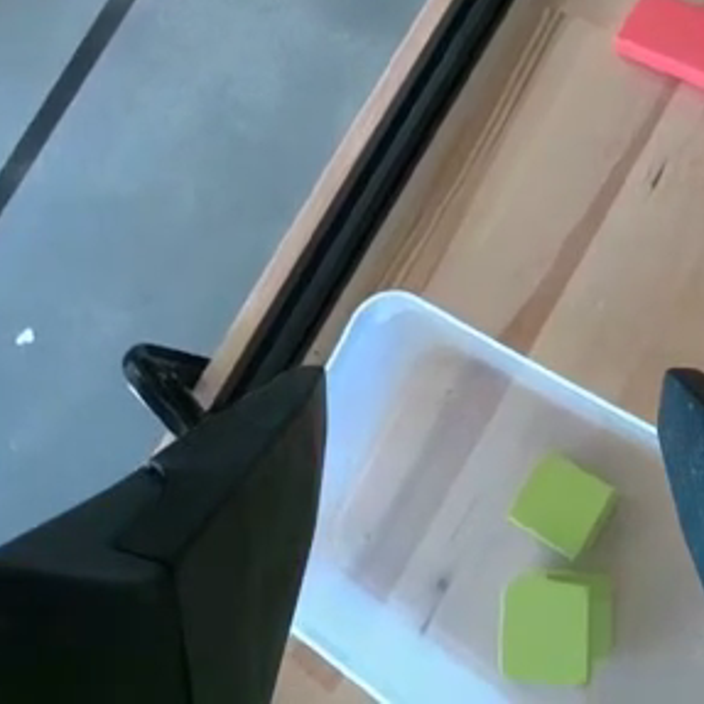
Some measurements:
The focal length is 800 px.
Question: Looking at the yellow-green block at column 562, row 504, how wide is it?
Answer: Somewhere near 3.2 centimetres.

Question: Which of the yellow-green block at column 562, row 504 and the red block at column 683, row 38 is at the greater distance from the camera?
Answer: Probably the red block.

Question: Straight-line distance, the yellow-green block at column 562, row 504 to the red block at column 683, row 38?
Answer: approx 20.8 centimetres

